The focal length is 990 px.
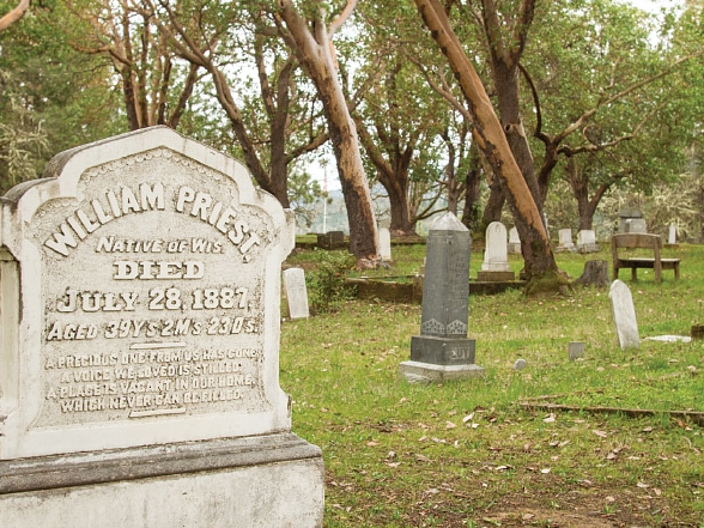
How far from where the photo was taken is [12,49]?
26.1m

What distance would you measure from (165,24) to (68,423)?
996 inches

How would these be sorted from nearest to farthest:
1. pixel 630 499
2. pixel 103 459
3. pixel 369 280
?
pixel 103 459 → pixel 630 499 → pixel 369 280

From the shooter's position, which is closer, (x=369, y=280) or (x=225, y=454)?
(x=225, y=454)

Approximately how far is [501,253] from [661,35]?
50.7ft

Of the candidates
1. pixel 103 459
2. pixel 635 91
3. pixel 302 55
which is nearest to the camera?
pixel 103 459

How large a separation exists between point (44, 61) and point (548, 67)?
852 inches

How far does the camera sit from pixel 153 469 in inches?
186

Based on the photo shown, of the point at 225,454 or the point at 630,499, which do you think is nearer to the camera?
the point at 225,454

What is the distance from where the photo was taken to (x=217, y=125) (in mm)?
36493

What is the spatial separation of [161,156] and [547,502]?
3293 millimetres

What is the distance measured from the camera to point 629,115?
104 ft

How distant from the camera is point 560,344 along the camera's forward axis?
12577 mm

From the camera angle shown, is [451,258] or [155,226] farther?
[451,258]

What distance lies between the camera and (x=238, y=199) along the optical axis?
16.9 feet

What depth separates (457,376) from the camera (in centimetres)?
1023

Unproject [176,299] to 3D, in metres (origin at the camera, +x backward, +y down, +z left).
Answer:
(-4.93, 0.18, 0.88)

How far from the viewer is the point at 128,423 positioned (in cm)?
478

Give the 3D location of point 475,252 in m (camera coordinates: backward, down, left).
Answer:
(-32.23, -0.39, -4.05)

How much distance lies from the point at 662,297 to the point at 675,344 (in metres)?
6.47

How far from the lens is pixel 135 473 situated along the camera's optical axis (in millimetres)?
4685

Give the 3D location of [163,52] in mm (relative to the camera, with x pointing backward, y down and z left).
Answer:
(-30001, -6476, 5762)

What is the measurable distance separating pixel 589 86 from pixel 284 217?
26.9 meters
